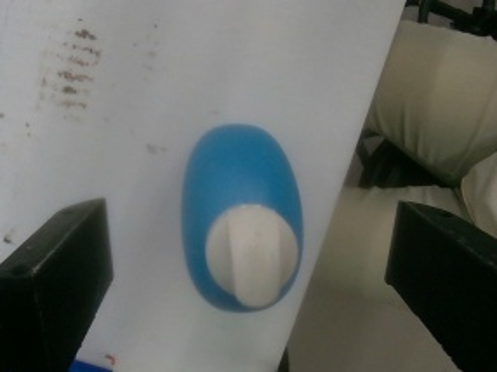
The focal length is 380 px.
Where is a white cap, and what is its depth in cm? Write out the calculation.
Pixel: (251, 249)
Edges: (215, 223), (287, 281)
Size in pixels = √((287 - 215)² + (281 - 223)²) = 92 px
True size ≈ 3.2 cm
Distance = focal length · true size / size in pixels = 380 · 3.2 / 92 = 13.2 cm
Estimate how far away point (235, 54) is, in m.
0.302
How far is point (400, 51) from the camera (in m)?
0.433
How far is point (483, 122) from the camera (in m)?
0.431
